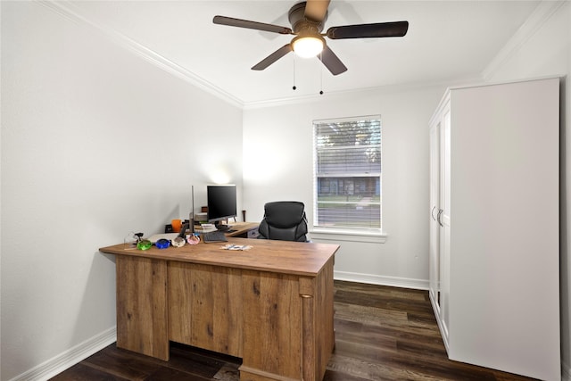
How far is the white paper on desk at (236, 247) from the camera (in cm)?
224.6
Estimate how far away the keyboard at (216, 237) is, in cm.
252.5
